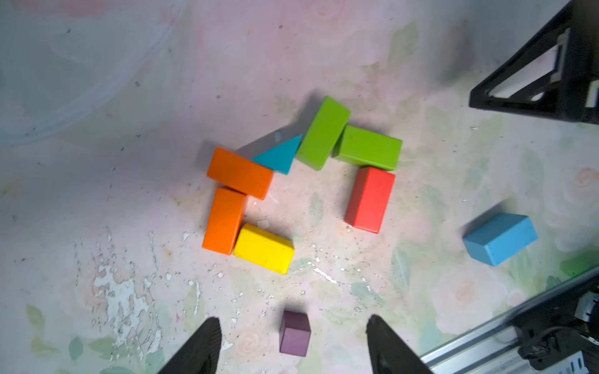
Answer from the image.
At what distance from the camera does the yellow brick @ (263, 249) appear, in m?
0.209 meters
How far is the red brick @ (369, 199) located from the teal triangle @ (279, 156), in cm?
9.8 centimeters
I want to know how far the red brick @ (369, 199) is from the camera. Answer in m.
0.210 meters
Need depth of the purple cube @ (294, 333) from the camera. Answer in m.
0.217 meters
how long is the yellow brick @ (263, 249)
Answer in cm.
5.8 centimeters
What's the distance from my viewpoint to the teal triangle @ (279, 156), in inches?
7.9 inches
